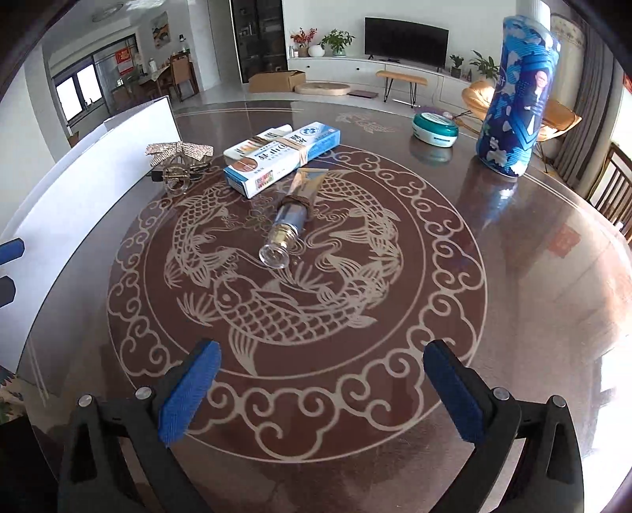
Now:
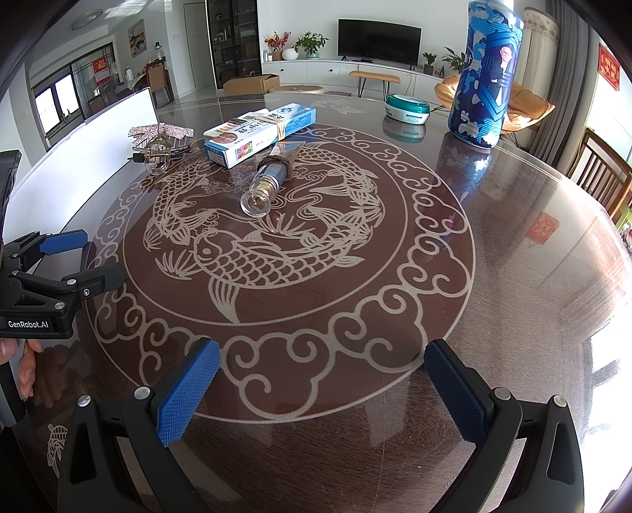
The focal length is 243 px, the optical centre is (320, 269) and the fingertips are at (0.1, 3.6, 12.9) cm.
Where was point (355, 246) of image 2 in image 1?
[370, 305]
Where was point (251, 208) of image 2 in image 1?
[270, 260]
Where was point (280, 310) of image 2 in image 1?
[294, 367]
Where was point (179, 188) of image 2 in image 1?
[198, 216]
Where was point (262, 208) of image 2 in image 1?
[281, 260]
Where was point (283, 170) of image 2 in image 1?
[302, 213]
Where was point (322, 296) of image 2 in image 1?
[334, 356]
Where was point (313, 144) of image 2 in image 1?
[336, 173]
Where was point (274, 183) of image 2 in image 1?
[292, 231]
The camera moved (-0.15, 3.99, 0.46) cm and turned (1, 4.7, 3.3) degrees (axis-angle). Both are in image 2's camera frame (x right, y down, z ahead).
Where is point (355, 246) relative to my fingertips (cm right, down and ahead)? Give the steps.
Same point in image 1: (370, 305)
Lens distortion: small
Corrected for the turn = (370, 305) rotated by (-1, -4.7, -3.3) degrees = (352, 306)
Disparity in y = 306 - 246 = 60 px
Pixels from centre = 306 - 269 = 37 px
Depth = (focal length * move down - pixels from centre * move ahead) / disparity = (243 * 3.99 - 37 * 0.46) / 60 = (969.57 - 17.02) / 60 = 952.55 / 60 = 15.9 cm
Right of the camera = (x - centre x) * depth / focal length = (355 - 320) * 15.9 / 243 = 2.3 cm
Down from the camera = (y - centre y) * depth / focal length = (246 - 269) * 15.9 / 243 = -1.5 cm
Offset = (right, down, depth) - fingertips = (2.3, -1.5, 15.9) - (0.1, 3.6, 12.9) = (2.2, -5.1, 3.0) cm
Would closing now pinch that exact spot? no
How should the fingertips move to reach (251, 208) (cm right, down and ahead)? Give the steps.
Same point in image 1: (270, 260)
Lens distortion: small
Corrected for the turn = (270, 260) rotated by (-1, -4.7, -3.3) degrees = (249, 268)
Disparity in y = 268 - 208 = 60 px
Pixels from centre = 268 - 269 = -1 px
Depth = (focal length * move down - pixels from centre * move ahead) / disparity = (243 * 3.99 - (-1) * 0.46) / 60 = (969.57 - (-0.46)) / 60 = 970.03 / 60 = 16.2 cm
Right of the camera: about -4.8 cm
Down from the camera: about -4.3 cm
Offset = (right, down, depth) - fingertips = (-4.8, -4.3, 16.2) - (0.1, 3.6, 12.9) = (-4.9, -7.9, 3.3) cm
Would closing now pinch that exact spot? no
